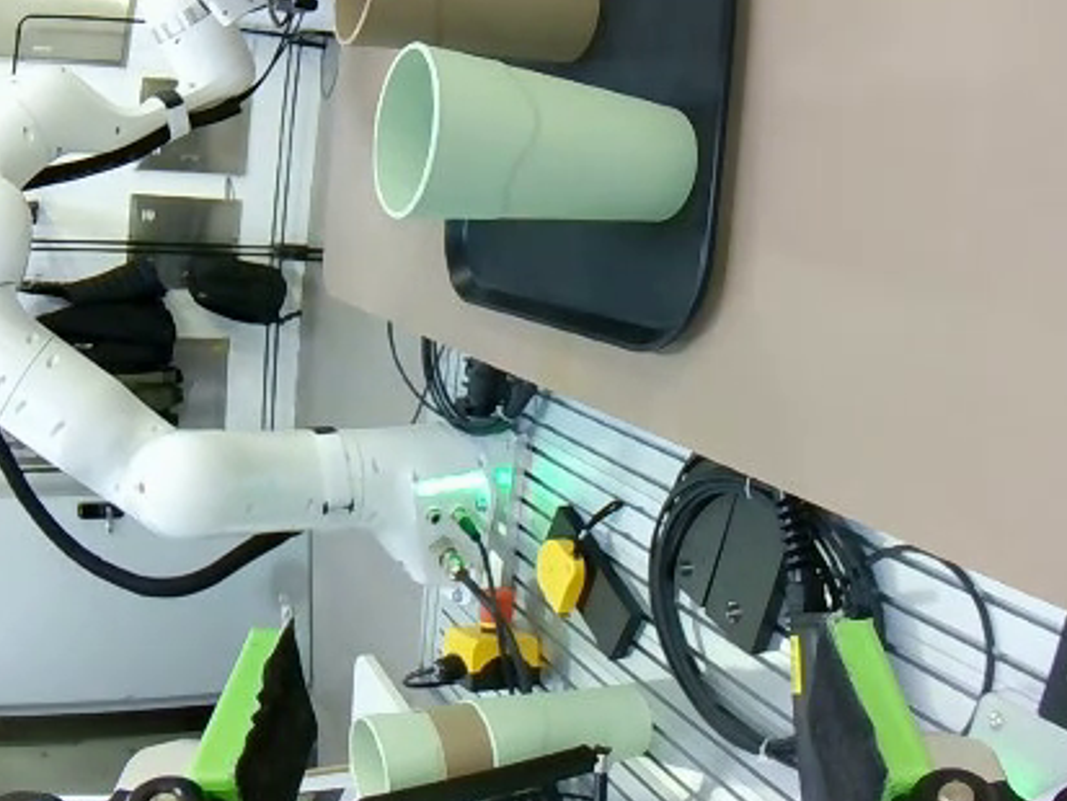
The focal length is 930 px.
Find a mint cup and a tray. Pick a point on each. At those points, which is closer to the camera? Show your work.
Mint cup: at (533, 133), depth ≈ 43.9 cm
Tray: at (598, 272), depth ≈ 58.8 cm
Depths: 43.9 < 58.8
Closer: mint cup
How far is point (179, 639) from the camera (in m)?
4.190
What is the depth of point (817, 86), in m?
0.416
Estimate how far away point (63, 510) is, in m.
3.784
